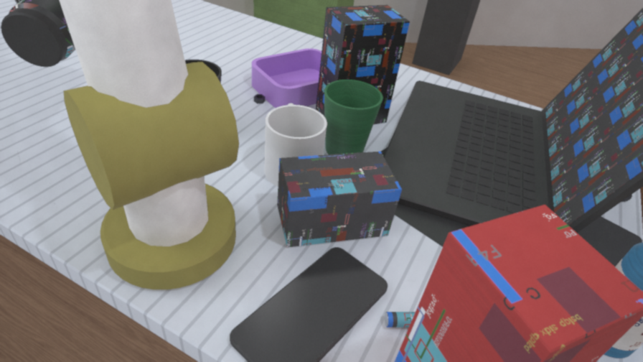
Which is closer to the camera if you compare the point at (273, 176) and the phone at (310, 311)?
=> phone at (310, 311)
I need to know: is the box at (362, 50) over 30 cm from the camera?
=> yep
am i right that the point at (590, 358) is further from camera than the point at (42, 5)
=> nope
